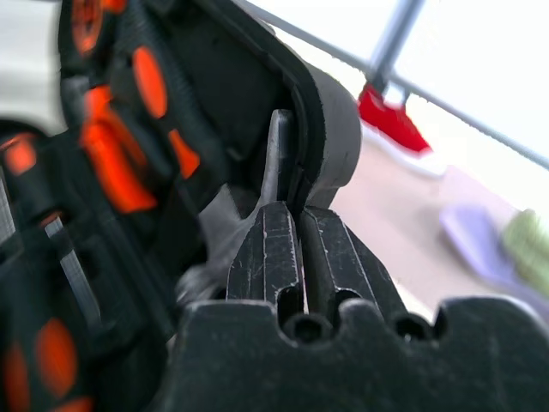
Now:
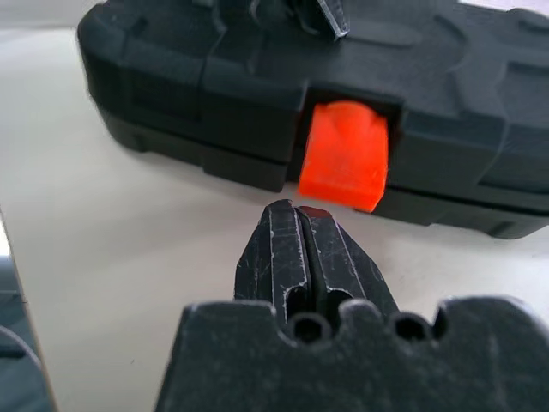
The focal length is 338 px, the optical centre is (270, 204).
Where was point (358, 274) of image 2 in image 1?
on the gripper
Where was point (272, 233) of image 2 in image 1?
on the gripper
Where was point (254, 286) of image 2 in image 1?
on the gripper
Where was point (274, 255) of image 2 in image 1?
on the gripper
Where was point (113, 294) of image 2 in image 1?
out of view
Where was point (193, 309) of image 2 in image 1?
on the gripper
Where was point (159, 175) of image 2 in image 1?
out of view
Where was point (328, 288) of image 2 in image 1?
on the gripper
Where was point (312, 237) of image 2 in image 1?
on the gripper
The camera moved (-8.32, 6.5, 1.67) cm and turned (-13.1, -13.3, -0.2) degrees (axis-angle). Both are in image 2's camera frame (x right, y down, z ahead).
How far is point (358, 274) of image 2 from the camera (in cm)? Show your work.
Same point in image 1: it moves with the camera, so can't triangulate
Depth by eye ≈ 6.8 cm
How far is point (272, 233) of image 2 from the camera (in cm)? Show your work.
Same point in image 1: it moves with the camera, so can't triangulate
Depth by eye ≈ 7.9 cm
